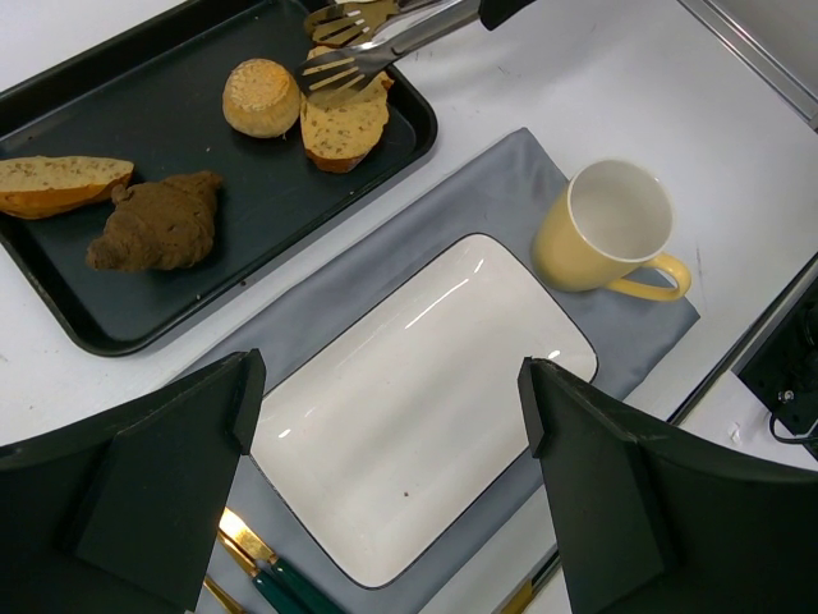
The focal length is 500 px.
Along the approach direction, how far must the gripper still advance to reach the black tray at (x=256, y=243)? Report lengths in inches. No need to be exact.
approximately 9 inches
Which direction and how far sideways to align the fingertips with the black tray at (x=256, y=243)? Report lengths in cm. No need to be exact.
left by 12 centimeters
